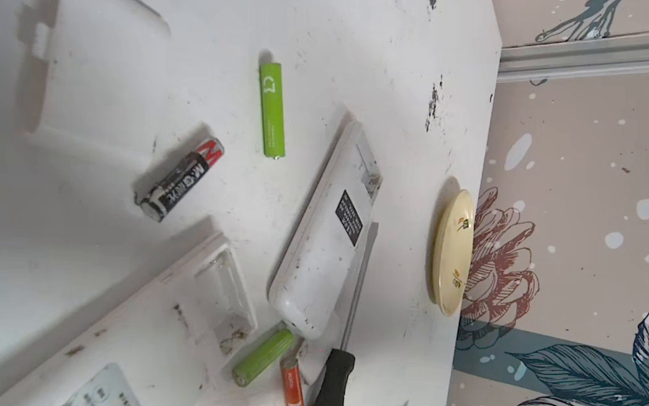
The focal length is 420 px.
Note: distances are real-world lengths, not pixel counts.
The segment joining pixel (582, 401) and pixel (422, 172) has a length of four hundred forty millimetres.
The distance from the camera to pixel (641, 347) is five hundred seventy-four millimetres.
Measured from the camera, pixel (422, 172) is four hundred forty-three millimetres away.
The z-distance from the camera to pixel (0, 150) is one hundred twenty-four millimetres.
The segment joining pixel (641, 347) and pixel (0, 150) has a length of seven hundred thirty-five millimetres.
